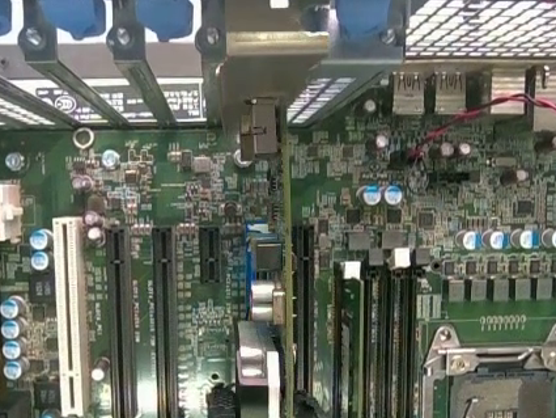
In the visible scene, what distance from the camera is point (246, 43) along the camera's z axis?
0.390ft

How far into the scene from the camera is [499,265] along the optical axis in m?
0.24

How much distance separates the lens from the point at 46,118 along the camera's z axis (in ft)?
0.64

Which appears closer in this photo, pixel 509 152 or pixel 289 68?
pixel 289 68

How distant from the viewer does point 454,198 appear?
243mm

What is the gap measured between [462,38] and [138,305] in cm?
16.5

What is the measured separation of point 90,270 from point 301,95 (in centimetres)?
12.6

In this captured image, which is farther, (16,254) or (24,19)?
(16,254)

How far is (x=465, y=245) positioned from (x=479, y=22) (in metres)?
0.10

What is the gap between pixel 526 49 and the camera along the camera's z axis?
0.20 meters

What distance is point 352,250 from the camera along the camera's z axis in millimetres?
236

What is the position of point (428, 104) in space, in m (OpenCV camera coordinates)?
(0.064, -0.045, 0.231)

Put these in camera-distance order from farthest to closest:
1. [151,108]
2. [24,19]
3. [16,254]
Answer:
1. [16,254]
2. [151,108]
3. [24,19]

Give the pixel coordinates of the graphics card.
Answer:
[259, 364]

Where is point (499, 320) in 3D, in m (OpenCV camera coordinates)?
(0.103, 0.052, 0.246)

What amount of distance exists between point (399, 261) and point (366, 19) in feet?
0.42

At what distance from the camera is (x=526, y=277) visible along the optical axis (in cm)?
24.7

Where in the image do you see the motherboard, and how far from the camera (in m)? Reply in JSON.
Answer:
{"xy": [471, 215], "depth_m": 0.244}

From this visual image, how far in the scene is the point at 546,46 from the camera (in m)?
0.19
